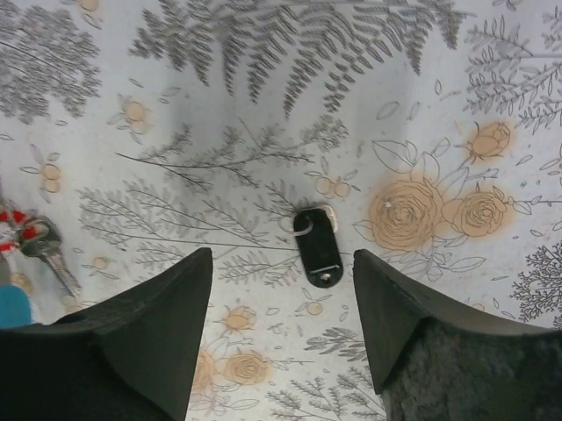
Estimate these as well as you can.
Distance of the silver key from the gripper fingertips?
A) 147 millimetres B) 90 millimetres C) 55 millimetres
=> A
